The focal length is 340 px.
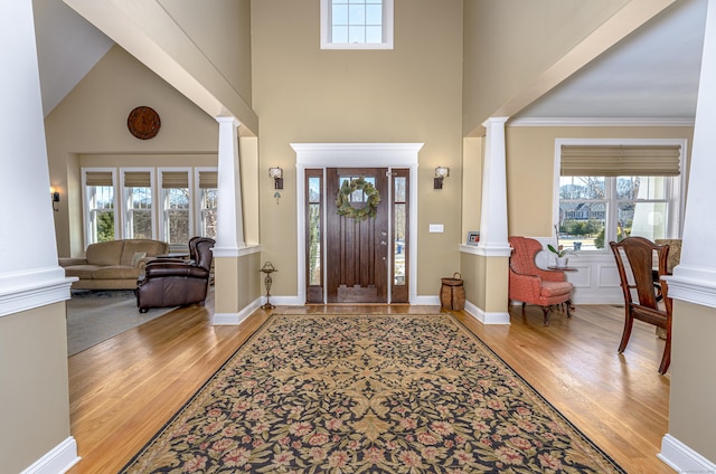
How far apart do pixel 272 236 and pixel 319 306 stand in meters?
1.31

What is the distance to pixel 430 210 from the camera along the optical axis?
5.33 meters

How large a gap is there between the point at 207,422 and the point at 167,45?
2722mm

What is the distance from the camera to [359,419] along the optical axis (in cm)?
221

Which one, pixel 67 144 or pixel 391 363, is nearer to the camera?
pixel 391 363

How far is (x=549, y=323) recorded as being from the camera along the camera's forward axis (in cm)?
441

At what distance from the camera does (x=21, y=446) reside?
152cm

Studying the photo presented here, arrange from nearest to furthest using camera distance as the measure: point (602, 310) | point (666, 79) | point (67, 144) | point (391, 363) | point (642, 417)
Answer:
point (642, 417), point (391, 363), point (666, 79), point (602, 310), point (67, 144)

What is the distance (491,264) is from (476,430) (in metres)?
2.70

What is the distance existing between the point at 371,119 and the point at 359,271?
7.70 ft

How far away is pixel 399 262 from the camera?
539 centimetres

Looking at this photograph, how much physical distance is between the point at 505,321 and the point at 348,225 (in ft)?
8.40

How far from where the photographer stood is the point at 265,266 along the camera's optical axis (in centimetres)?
523

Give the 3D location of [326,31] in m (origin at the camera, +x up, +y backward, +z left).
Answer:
(3.11, -5.21, 0.48)

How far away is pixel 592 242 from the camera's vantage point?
5586 mm

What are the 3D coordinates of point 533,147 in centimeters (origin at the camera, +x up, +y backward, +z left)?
(140, -536, -273)

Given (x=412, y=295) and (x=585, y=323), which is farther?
(x=412, y=295)

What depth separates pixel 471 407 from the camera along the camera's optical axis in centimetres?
235

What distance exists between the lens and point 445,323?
4.36 m

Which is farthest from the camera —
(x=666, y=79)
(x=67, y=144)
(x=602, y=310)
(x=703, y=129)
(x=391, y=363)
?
(x=67, y=144)

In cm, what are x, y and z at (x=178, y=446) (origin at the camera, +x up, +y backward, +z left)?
(-119, -195, 102)

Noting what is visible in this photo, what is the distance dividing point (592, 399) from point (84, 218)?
356 inches

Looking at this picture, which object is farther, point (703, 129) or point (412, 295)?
point (412, 295)
